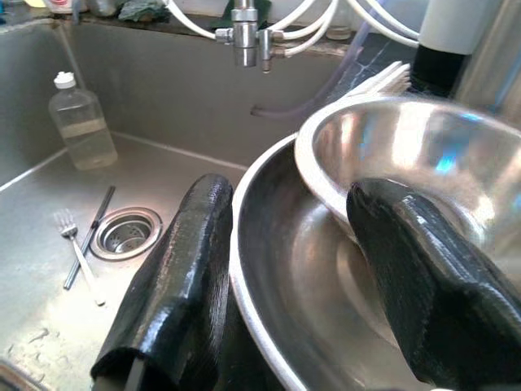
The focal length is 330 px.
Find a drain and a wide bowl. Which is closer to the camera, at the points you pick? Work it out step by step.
Drain: at (127, 231), depth ≈ 48.3 cm
Wide bowl: at (442, 148), depth ≈ 16.5 cm
Comparison: 16.5 < 48.3
Closer to the camera: wide bowl
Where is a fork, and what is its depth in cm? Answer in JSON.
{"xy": [67, 227], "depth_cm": 48.2}
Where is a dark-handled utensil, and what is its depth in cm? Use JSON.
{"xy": [73, 273], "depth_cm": 42.5}
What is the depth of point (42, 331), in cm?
36.5
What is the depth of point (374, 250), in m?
0.081
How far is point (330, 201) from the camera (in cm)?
12.5
